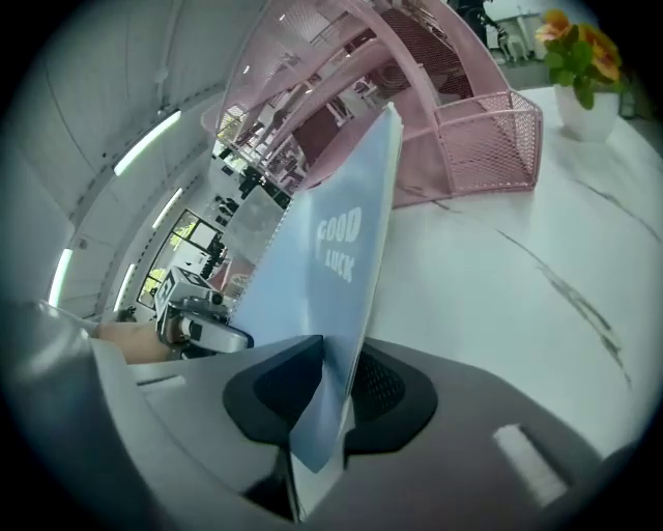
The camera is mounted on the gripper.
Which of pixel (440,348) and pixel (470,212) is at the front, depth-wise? pixel (440,348)
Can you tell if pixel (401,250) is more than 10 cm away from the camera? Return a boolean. true
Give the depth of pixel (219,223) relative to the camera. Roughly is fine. 455 cm
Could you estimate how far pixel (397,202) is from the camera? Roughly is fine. 20 cm
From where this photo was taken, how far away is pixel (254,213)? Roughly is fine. 78 cm
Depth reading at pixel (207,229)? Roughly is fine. 450 cm
